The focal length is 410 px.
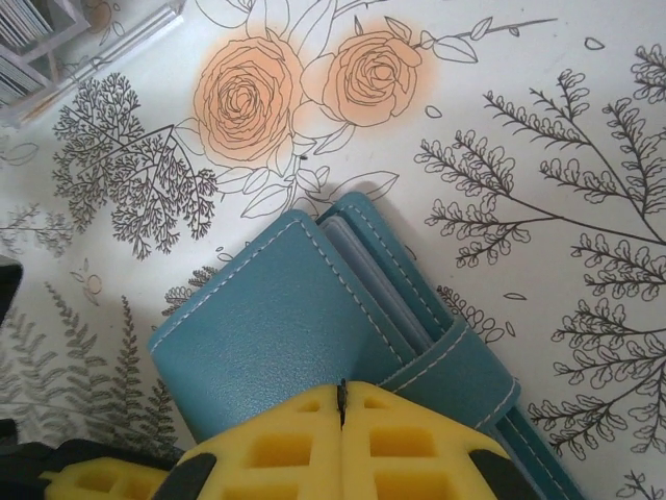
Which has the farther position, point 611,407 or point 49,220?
point 49,220

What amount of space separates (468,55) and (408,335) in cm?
7.2

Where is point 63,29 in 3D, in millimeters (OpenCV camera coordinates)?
(-89, -72, 131)

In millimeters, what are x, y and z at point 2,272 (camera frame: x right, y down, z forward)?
(-85, 6, 103)

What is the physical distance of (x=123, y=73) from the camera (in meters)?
0.146

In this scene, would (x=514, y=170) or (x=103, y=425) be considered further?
(x=103, y=425)

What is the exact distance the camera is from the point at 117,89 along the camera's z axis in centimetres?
14.7

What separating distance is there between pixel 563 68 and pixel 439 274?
0.185 feet

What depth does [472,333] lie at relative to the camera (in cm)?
9.6

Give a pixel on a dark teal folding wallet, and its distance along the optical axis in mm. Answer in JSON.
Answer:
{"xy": [272, 324], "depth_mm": 106}

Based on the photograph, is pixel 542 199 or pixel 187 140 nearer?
pixel 542 199

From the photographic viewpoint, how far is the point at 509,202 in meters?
0.099

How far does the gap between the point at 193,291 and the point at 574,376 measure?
0.113 m

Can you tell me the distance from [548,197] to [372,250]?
0.044 meters

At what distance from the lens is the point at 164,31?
0.454 feet

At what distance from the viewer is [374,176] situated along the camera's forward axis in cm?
11.1

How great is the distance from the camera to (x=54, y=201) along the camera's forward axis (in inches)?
6.34

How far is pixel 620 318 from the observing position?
0.090m
